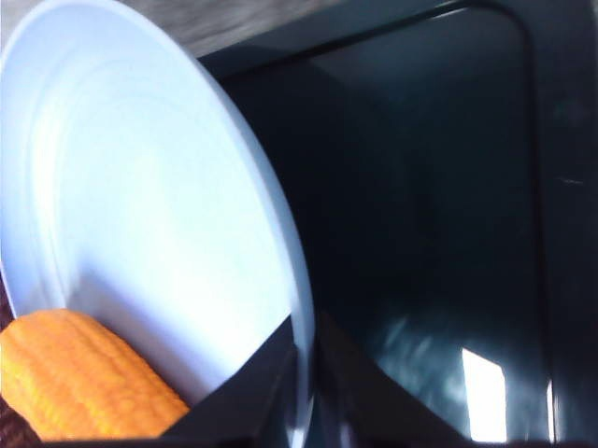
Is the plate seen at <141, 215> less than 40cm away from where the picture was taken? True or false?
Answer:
true
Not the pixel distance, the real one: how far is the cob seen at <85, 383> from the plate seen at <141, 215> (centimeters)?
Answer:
Around 7.0cm.
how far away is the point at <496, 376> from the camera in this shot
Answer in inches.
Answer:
The point at <496, 376> sits about 4.7in away.
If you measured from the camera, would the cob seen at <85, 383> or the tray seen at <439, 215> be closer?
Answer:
The closer one is the tray.
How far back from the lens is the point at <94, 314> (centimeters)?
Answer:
It's 21.2cm away.
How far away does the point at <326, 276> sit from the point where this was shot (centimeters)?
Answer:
Approximately 14.5cm.
